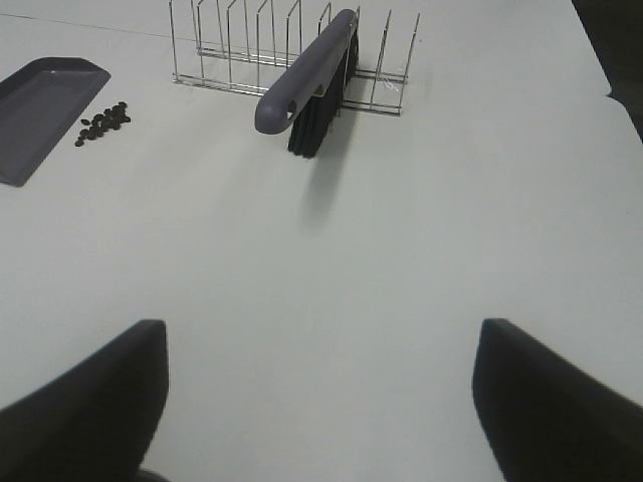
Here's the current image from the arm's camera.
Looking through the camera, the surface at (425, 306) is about 43.5 cm away.
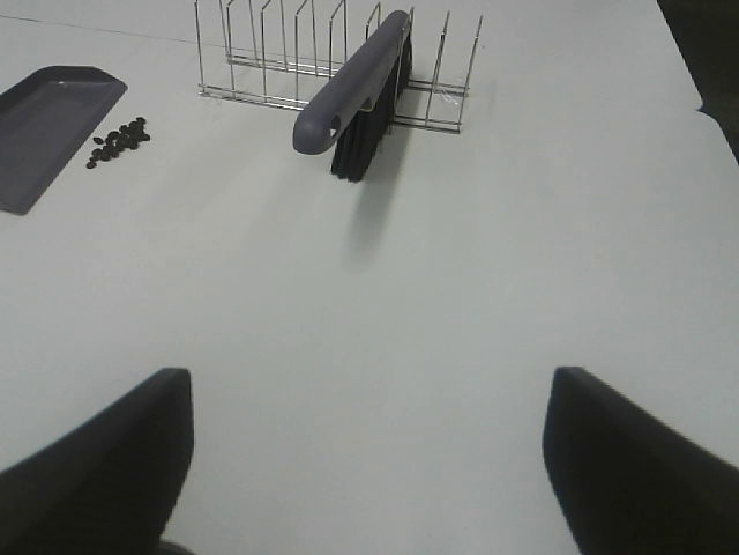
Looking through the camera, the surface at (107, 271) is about 47.0 cm away.
